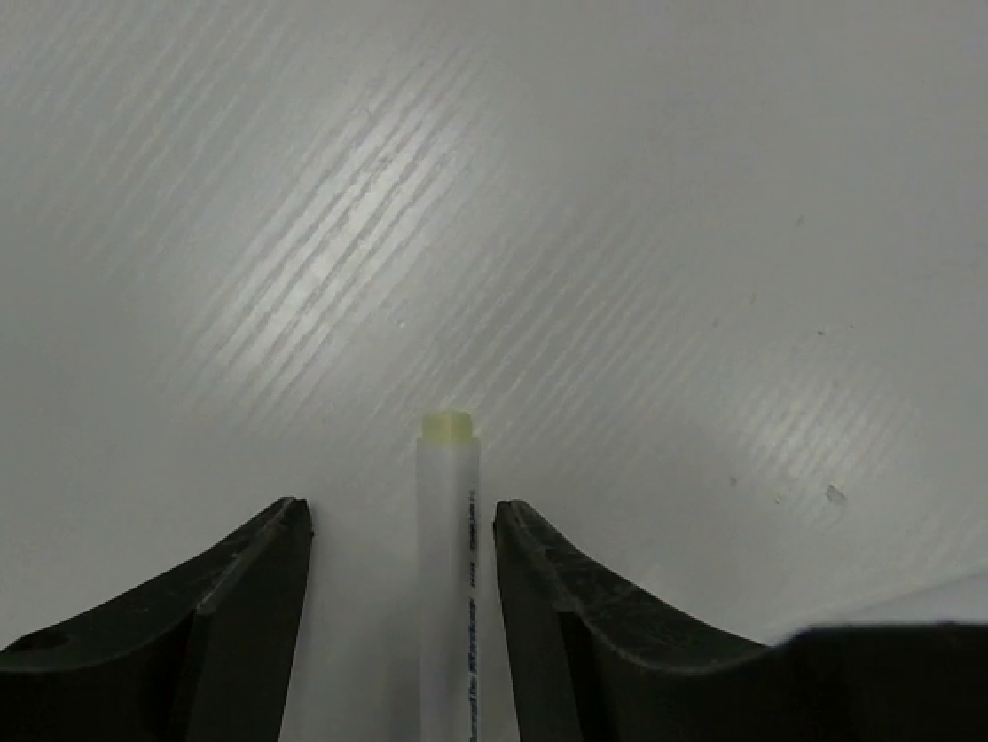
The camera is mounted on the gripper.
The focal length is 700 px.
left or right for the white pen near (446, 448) right
